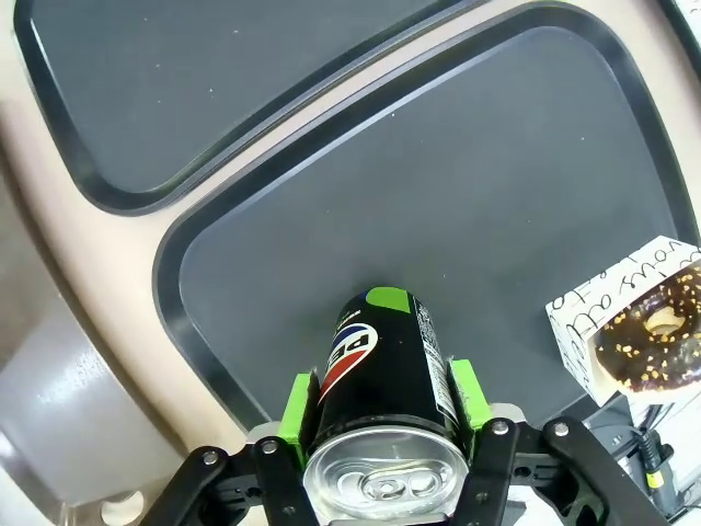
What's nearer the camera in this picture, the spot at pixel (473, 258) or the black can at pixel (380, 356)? The black can at pixel (380, 356)
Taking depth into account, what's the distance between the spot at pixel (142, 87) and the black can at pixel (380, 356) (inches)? About 8.4 inches
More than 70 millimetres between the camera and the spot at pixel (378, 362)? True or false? True
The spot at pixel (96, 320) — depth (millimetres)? About 248 millimetres
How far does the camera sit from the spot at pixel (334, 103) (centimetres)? About 20.7 centimetres
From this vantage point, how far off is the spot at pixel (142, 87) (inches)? About 8.1 inches
